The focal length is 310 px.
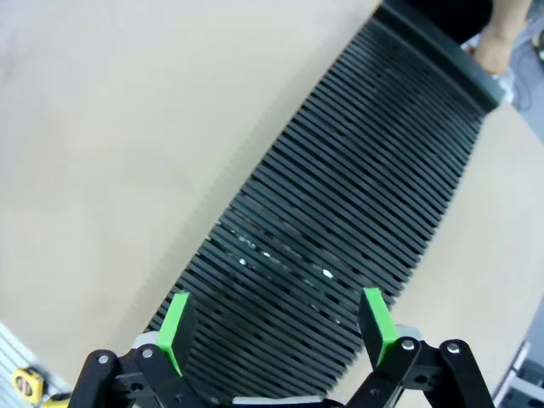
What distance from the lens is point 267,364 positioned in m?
0.247

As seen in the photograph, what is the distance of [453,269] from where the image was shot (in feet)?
0.941

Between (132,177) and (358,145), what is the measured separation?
0.210 metres

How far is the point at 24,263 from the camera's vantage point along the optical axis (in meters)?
0.246

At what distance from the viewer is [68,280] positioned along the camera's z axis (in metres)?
0.251

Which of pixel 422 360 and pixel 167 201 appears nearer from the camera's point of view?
pixel 422 360

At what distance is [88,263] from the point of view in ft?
0.835

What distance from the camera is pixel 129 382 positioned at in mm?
90

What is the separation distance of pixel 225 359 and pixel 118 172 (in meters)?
0.197

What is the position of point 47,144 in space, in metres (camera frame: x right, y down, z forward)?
(-0.237, -0.070, 0.256)

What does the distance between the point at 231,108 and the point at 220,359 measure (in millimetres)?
228

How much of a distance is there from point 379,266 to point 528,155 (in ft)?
0.949

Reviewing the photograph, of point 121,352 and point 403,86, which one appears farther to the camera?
point 403,86

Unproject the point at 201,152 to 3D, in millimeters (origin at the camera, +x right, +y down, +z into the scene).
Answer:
(-65, -54, 272)

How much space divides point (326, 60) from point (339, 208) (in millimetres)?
158

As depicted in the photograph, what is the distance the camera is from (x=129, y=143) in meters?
0.266

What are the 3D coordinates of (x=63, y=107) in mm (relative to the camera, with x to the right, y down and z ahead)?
(-222, -110, 260)

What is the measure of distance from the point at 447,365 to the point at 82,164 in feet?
1.045

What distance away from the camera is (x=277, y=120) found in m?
0.281

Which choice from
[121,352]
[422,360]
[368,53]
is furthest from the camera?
[368,53]

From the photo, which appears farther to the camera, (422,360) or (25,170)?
(25,170)

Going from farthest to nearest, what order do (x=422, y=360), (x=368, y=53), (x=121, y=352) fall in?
(x=368, y=53), (x=121, y=352), (x=422, y=360)

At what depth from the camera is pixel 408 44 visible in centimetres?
27.9
